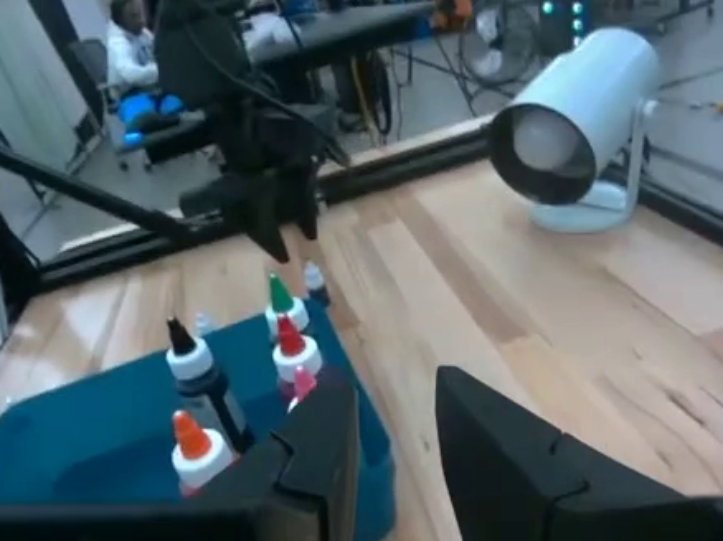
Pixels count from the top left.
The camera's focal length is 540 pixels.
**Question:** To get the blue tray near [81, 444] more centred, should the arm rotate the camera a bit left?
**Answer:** Yes.

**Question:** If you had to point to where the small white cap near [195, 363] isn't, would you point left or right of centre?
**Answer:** Right.

